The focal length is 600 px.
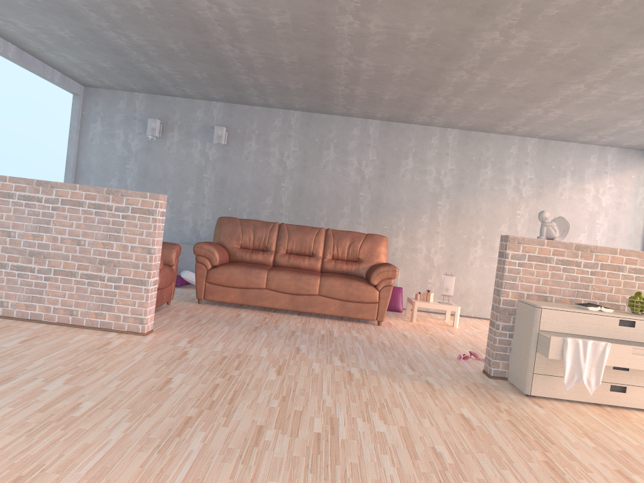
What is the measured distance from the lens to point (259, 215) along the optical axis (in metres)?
8.06

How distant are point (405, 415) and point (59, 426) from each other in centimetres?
172

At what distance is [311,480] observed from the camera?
88.1 inches

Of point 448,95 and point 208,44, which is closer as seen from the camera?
point 208,44

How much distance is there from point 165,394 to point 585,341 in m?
2.52

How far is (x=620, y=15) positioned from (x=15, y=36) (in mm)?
5341

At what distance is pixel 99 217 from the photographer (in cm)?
442

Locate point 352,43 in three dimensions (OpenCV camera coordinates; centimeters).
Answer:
(24, -161, 490)

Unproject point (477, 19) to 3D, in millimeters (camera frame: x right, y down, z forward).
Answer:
(1052, -1499, 4097)

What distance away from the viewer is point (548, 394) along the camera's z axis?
156 inches

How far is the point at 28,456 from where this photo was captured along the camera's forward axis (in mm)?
2140

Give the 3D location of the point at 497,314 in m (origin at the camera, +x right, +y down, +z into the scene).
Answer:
(1.29, 0.54, 4.41)

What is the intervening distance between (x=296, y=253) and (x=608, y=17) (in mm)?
4144

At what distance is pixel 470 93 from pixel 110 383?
4.50 m

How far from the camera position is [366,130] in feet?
26.3

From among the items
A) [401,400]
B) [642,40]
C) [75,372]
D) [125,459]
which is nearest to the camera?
[125,459]

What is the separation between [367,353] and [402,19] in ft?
8.27

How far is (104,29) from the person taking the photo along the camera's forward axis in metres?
5.31

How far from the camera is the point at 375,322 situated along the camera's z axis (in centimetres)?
654

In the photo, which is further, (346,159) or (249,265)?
(346,159)

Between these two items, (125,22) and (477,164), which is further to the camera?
(477,164)

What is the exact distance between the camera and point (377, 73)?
573 cm

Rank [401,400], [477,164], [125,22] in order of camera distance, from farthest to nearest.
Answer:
[477,164], [125,22], [401,400]
